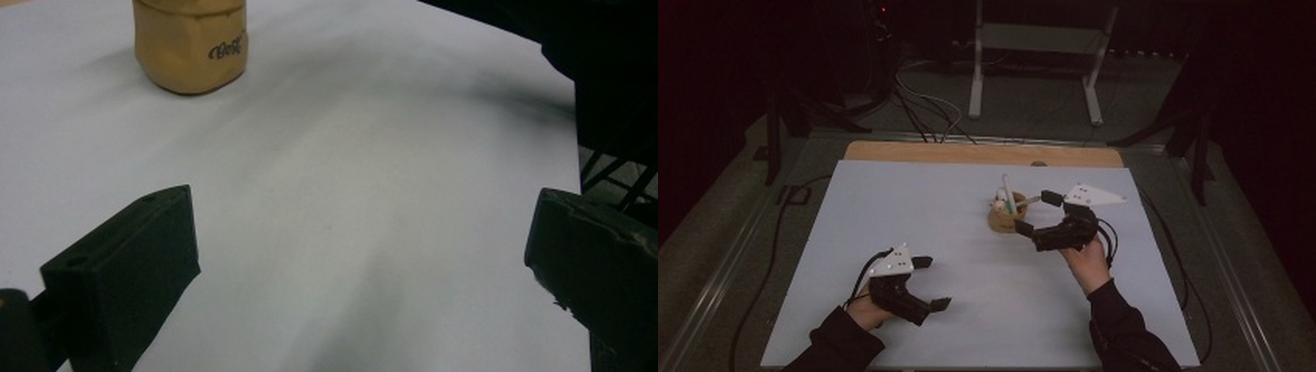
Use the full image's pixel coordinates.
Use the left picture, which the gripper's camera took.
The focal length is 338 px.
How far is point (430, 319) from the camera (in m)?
0.17
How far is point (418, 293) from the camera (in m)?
0.18
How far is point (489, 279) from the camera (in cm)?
19.0
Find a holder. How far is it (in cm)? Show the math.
Pixel: (191, 42)
Endpoints: (135, 48), (247, 48)
Span in the image = 247 - 135 = 112 px
Physical span ~ 8.0 cm
Distance = focal length * physical span / span in the image = 338 * 8.0 / 112 = 24.1 cm
